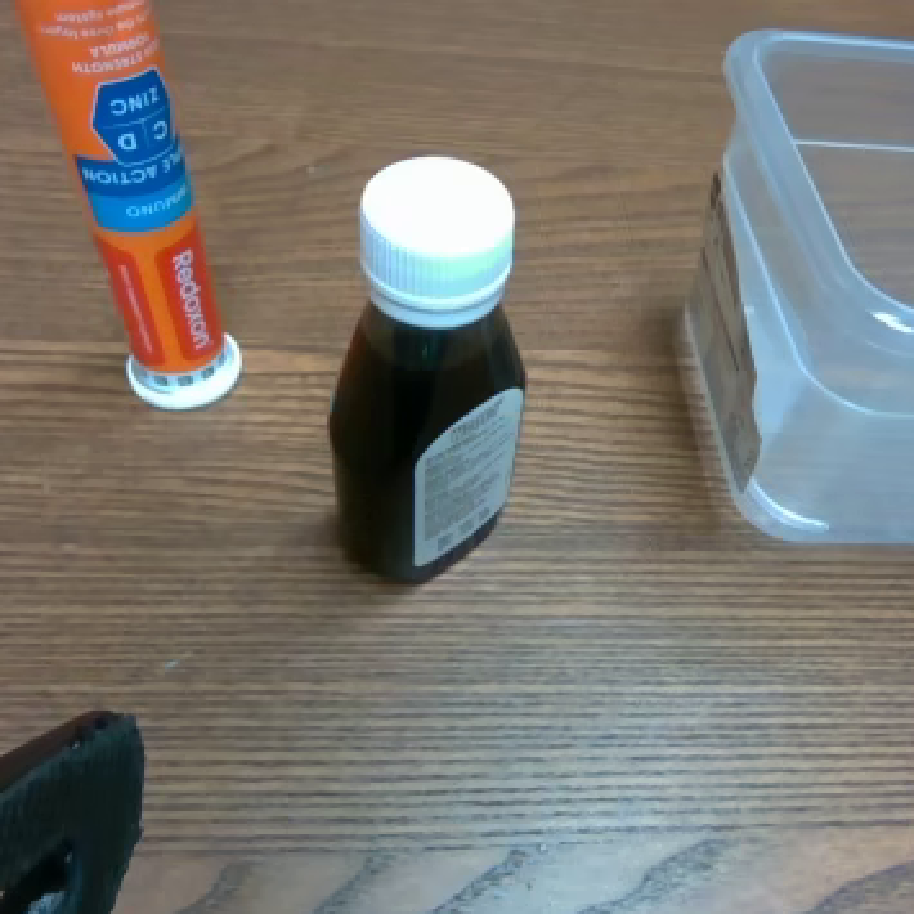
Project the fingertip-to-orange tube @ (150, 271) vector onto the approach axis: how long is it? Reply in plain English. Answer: The along-axis distance from the fingertips to the orange tube works out to 15.0 cm.
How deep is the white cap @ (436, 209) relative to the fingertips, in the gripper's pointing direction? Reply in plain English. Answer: Measured along the approach axis, the fingertips are short of the white cap @ (436, 209) by 9.1 cm.
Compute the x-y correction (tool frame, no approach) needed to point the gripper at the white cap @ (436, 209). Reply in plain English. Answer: For the TCP to aim directly at the white cap @ (436, 209), the required in-plane correction is 1.9 cm to the left and 4.6 cm up.
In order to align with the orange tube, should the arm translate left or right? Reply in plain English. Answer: To bring the tool in line with the orange tube, nudge it left.
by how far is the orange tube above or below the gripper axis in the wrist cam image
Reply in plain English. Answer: The tool-frame vertical offset from the gripper line to the orange tube comes out to 2.1 cm up.
